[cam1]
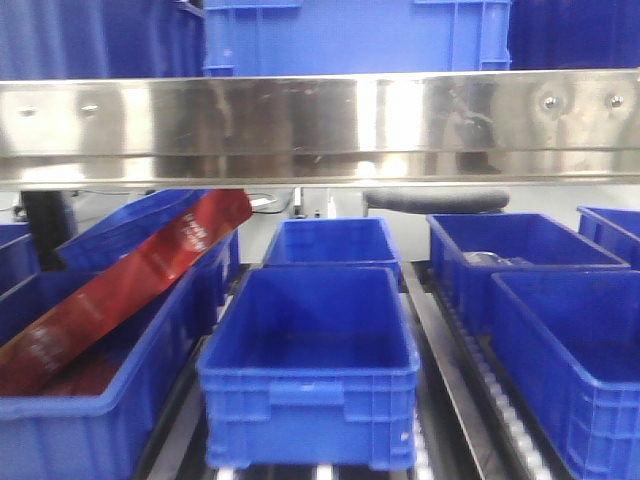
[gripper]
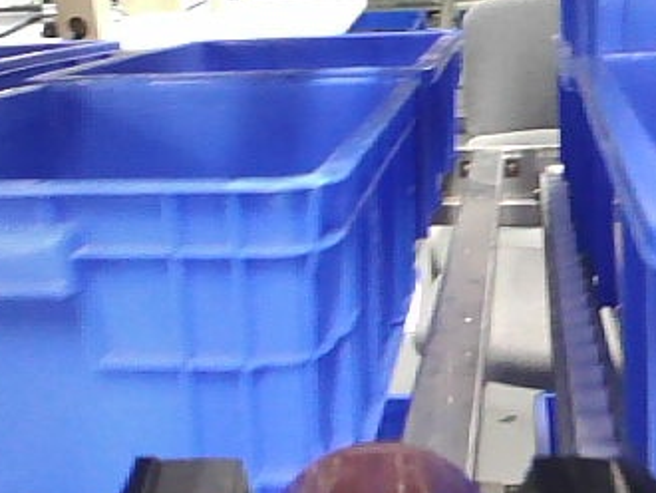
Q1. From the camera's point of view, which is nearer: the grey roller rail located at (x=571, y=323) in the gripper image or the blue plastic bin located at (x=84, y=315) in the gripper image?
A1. The blue plastic bin is nearer the lens.

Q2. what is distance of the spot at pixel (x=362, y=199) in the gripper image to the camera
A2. It's about 0.474 m away.

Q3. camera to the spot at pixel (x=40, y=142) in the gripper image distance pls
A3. I'd say 0.798 m.

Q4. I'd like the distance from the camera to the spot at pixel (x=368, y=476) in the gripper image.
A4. Depth: 0.116 m.

